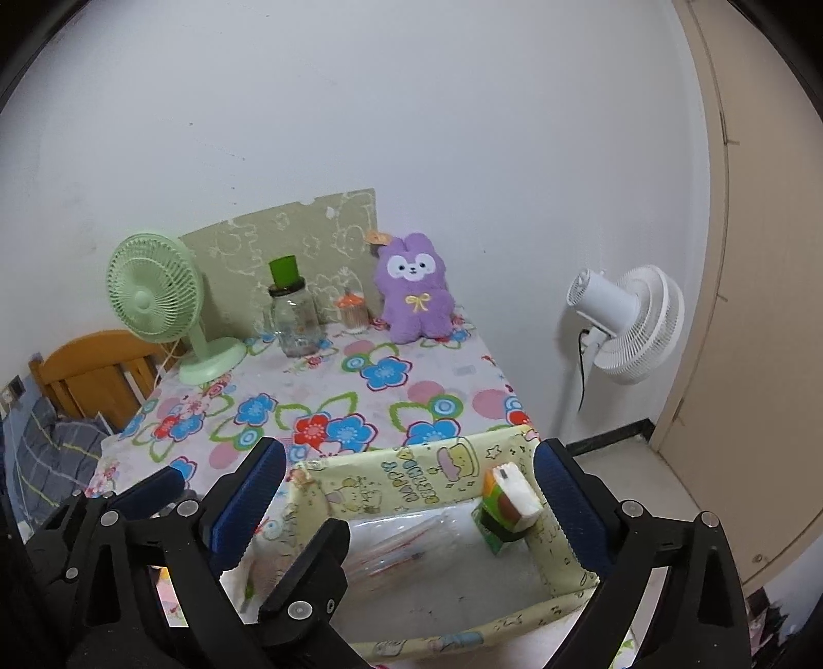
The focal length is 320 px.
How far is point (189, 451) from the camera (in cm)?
37.8
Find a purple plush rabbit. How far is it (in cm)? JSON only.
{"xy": [415, 288], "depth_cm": 56.9}
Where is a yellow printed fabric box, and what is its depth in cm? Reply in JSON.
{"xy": [412, 479], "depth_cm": 24.7}
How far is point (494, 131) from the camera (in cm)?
53.6
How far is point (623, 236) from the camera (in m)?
0.669
